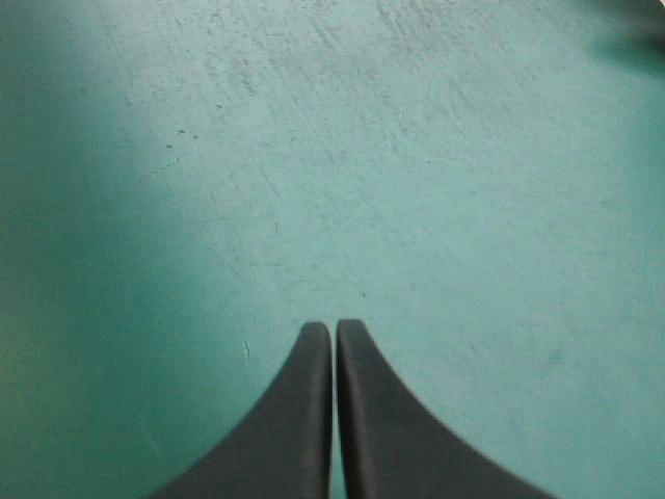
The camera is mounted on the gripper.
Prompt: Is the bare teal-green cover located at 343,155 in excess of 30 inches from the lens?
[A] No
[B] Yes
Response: A

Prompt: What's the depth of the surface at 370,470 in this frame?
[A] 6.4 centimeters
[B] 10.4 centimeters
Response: A

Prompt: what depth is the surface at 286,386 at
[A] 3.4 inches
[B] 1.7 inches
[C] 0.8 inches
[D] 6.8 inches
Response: A

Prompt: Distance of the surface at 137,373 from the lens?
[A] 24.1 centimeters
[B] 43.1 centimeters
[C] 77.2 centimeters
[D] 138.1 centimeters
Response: A

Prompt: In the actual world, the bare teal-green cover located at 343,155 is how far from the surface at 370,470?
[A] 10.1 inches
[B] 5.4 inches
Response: A

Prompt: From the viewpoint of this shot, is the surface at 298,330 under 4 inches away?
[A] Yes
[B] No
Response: B

